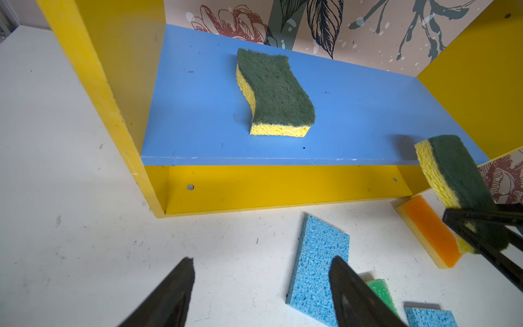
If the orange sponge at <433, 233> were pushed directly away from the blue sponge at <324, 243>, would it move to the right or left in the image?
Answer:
right
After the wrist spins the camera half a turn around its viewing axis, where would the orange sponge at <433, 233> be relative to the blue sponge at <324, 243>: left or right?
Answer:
left
